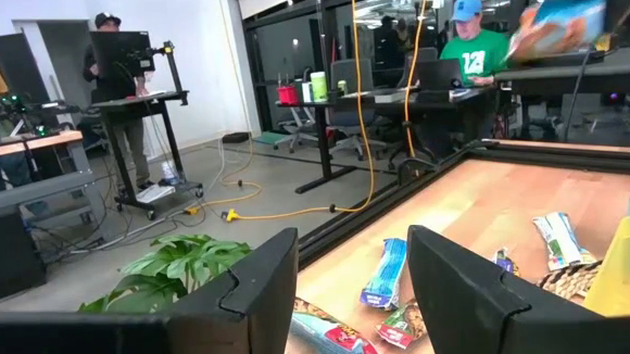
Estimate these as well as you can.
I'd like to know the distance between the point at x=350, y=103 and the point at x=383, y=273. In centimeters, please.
222 cm
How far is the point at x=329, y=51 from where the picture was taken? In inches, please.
151 in
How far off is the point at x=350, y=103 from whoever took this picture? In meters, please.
2.50 m
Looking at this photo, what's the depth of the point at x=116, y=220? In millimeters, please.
3107 mm
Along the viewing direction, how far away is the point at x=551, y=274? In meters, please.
0.36 m
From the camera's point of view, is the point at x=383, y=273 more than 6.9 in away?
Yes
